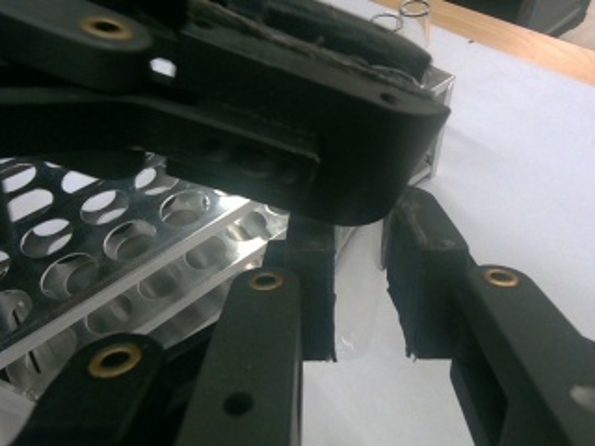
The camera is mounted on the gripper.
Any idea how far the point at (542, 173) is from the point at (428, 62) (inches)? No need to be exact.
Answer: 9
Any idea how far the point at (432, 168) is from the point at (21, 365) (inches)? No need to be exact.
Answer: 9
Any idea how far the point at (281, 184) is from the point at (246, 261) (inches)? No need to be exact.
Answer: 5
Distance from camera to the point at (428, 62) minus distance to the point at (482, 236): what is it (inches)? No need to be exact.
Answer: -6
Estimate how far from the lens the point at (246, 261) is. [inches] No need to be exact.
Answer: 7
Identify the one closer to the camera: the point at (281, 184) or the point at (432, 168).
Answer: point at (281, 184)
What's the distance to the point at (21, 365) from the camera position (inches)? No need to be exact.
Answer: 6
